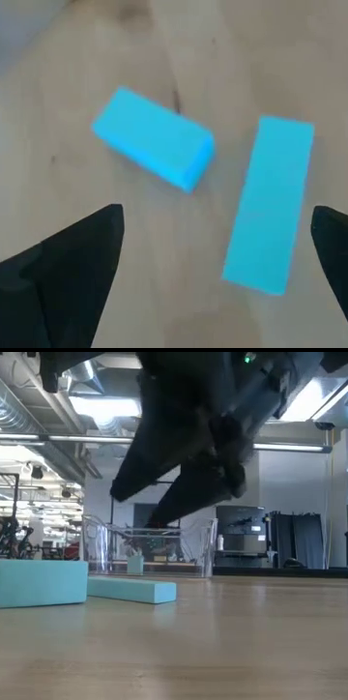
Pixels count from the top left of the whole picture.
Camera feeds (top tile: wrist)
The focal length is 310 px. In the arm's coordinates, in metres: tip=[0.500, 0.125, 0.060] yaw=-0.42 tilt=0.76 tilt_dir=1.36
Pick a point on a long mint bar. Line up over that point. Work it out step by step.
Long mint bar: pixel (271, 204)
Where the gripper would land: (229, 249)
Error right in the picture ≈ 0.023 m
Error up in the picture ≈ 0.022 m
Picture right, in the arm's axes = (cos(yaw), sin(yaw)) = (cos(-0.42), sin(-0.42)) = (0.913, -0.408)
Picture up, in the arm's axes = (-sin(yaw), cos(yaw)) = (0.408, 0.913)
Move = error right × picture right + error up × picture up = 0.023 × (0.913, -0.408) + 0.022 × (0.408, 0.913) = (0.030, 0.011) m
Target = tip + move = (0.500, 0.125) + (0.030, 0.011) = (0.530, 0.136) m
Distance to move = √(0.030² + 0.011²) = 0.032 m
Lined up to begin with (within 0.02 m)? 0.032 ≥ 0.02, so no
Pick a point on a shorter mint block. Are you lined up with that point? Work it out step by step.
Shorter mint block: pixel (154, 138)
Where the gripper would land: (229, 249)
Error right in the picture ≈ -0.038 m
Error up in the picture ≈ 0.060 m
Picture right, in the arm's axes = (cos(yaw), sin(yaw)) = (cos(-0.42), sin(-0.42)) = (0.913, -0.408)
Picture up, in the arm's axes = (-sin(yaw), cos(yaw)) = (0.408, 0.913)
Move = error right × picture right + error up × picture up = -0.038 × (0.913, -0.408) + 0.060 × (0.408, 0.913) = (-0.010, 0.070) m
Target = tip + move = (0.500, 0.125) + (-0.010, 0.070) = (0.490, 0.195) m
Distance to move = √((-0.010)² + 0.070²) = 0.071 m
Lined up (within 0.02 m)? 0.071 ≥ 0.02, so no
